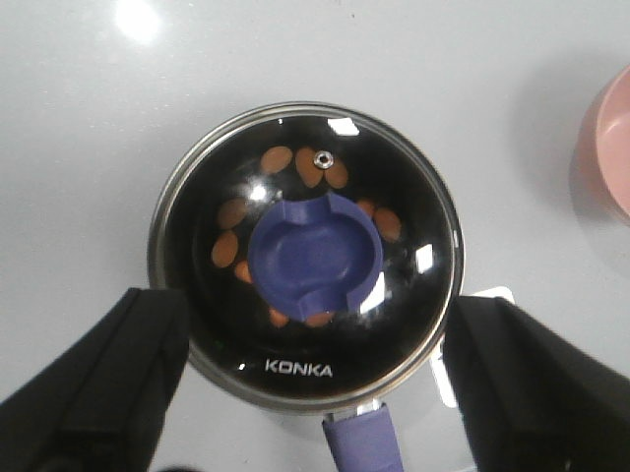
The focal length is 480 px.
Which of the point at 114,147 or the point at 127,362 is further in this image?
the point at 114,147

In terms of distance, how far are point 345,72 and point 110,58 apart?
169 millimetres

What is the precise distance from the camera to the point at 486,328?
96mm

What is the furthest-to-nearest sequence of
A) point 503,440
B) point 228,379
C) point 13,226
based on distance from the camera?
1. point 13,226
2. point 228,379
3. point 503,440

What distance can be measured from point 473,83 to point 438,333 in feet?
0.662

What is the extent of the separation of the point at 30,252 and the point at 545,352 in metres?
0.347

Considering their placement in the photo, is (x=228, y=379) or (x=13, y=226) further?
(x=13, y=226)

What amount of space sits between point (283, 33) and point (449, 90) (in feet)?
0.431

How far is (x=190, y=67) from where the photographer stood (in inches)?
13.83

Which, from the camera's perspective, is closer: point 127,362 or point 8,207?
point 127,362

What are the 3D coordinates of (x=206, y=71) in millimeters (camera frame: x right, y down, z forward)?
(-80, -104, 352)

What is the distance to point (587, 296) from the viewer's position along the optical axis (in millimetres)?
369

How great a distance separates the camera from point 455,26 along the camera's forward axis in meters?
0.371

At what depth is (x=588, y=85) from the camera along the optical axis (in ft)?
1.243

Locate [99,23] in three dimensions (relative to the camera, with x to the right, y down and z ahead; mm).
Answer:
(-154, -136, 347)

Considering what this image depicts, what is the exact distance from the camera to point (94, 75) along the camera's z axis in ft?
1.134

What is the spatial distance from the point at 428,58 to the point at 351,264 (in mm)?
214

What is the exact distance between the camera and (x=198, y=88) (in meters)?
0.351

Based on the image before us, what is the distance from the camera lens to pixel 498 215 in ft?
1.203

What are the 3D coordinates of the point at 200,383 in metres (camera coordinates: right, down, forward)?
(-0.082, 0.119, 0.342)

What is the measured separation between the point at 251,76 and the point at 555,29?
23.9cm

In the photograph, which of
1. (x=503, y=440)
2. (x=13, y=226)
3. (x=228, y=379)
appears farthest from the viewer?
(x=13, y=226)

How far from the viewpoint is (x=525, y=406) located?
0.254ft
